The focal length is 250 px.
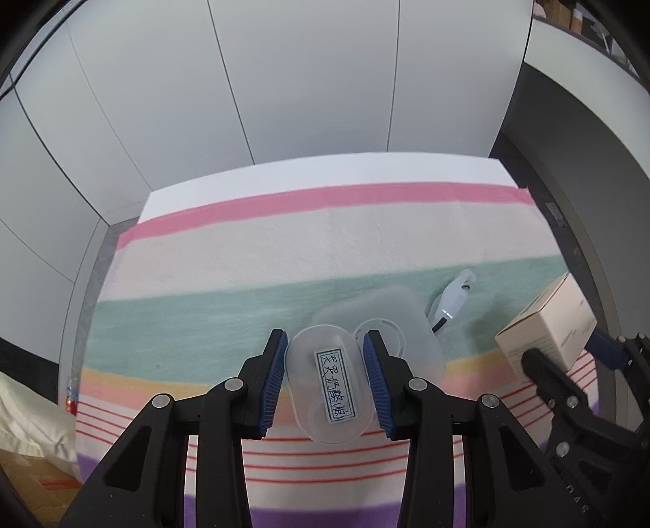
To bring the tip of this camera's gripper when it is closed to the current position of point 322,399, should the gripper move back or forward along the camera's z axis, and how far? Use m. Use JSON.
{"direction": "back", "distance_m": 0.025}

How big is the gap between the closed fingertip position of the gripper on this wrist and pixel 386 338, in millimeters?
55

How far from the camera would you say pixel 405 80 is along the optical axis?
53.3 cm

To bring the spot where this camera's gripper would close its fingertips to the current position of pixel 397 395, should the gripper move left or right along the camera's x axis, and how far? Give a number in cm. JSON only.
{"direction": "right", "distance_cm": 2.6}

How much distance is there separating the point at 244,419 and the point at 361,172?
279 millimetres

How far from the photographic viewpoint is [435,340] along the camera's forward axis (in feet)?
0.525

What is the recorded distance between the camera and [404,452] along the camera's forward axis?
14.5 centimetres

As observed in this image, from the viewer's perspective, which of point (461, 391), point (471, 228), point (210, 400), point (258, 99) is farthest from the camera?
point (258, 99)

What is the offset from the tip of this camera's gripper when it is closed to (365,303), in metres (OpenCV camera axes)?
(0.031, -0.015, 0.046)

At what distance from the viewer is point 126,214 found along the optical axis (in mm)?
905

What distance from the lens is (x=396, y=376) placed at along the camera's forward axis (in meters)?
0.085

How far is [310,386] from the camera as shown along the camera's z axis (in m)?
0.107

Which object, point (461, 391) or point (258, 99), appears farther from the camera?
point (258, 99)

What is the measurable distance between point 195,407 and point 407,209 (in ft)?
0.820

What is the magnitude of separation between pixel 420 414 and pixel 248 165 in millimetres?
906

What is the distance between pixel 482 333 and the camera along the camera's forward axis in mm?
182

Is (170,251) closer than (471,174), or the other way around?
(170,251)

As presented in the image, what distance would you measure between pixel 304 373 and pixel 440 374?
0.340 ft

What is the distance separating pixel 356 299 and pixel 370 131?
72.8 centimetres

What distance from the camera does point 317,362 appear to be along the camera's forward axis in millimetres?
109

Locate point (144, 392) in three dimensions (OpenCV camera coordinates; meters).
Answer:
(-0.169, 0.111, 0.171)

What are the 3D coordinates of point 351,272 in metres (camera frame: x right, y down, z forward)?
(0.024, -0.002, 0.217)

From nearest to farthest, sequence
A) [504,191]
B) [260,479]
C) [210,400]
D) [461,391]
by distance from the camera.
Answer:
[210,400] → [260,479] → [461,391] → [504,191]

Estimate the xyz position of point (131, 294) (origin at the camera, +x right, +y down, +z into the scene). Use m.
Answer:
(-0.216, 0.022, 0.221)

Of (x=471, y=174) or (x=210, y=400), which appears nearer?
(x=210, y=400)

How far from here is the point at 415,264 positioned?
0.217 m

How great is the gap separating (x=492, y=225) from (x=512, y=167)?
120.3 cm
